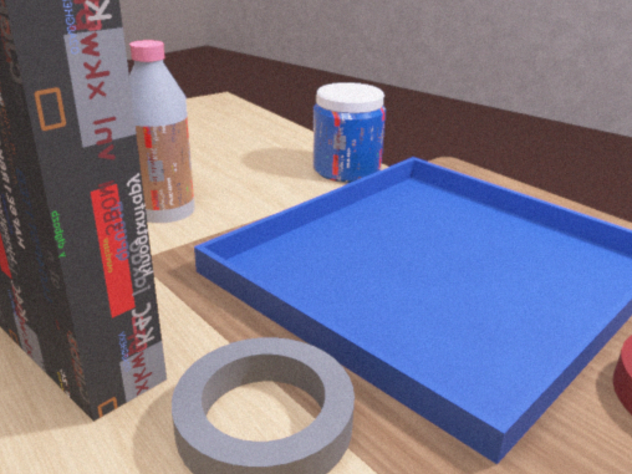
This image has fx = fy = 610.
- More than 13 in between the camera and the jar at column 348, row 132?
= yes
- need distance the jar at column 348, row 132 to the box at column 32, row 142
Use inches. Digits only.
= 17.1
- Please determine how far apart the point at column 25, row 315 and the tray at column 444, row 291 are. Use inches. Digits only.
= 12.7
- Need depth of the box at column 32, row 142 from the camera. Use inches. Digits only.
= 11.9
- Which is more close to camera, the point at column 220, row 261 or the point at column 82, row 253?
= point at column 82, row 253
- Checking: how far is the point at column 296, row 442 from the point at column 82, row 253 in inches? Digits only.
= 6.3
